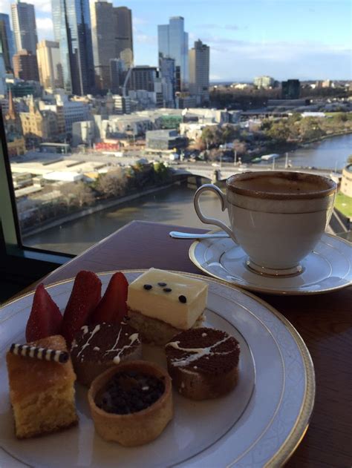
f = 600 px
1. Estimate the camera's range to the lemon slice cake at <41, 390>. Round it.
0.32 metres
2. How far from the camera would you say the sliced strawberry at <81, 303> is? Round it.
0.40 metres
3. How far away from the viewer does the point at <348, 268> sit? Round it.
0.46 metres
4. Need depth of the chocolate tart at <138, 418> from the camera. Round it.
0.31 metres
5. Find the real distance, not the image one, between the chocolate tart at <138, 418> and the sliced strawberry at <81, 303>. Round it.
0.11 metres
6. If I drew a straight line from the white teacup at <274, 216> to the lemon slice cake at <41, 390>, how long would it be? Round it.
0.20 metres
7. Any idea how far the point at <296, 343> is from the point at <270, 214>? Round it.
0.11 metres
